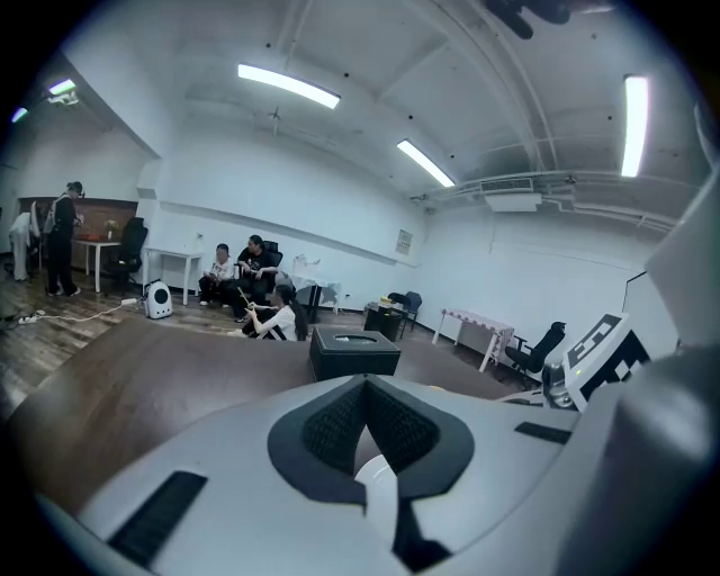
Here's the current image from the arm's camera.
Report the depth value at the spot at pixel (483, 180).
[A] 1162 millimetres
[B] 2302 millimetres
B
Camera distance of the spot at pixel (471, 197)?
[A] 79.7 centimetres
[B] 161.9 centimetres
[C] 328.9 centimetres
C
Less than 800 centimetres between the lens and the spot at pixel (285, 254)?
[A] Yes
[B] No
A
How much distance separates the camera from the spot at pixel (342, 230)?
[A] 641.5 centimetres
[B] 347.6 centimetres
B
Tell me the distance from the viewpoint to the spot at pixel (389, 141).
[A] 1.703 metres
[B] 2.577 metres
B
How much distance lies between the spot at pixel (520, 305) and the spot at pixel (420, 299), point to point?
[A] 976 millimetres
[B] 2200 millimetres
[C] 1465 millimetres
B
